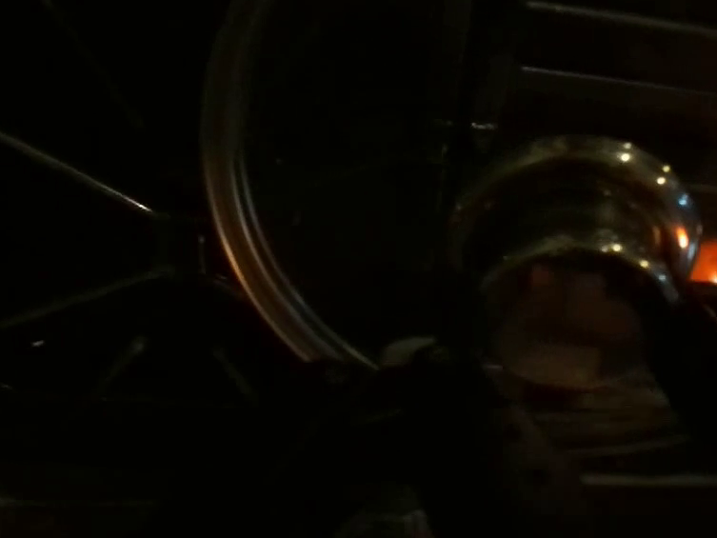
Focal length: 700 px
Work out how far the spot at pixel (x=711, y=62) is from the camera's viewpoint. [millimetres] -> 293 millimetres
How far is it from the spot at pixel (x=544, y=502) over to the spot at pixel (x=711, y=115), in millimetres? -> 278 millimetres
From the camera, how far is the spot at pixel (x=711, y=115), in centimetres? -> 30 centimetres
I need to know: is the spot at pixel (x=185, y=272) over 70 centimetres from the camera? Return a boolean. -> false
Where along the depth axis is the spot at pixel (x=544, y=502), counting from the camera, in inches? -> 3 inches
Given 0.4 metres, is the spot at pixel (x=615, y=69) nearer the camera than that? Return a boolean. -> true
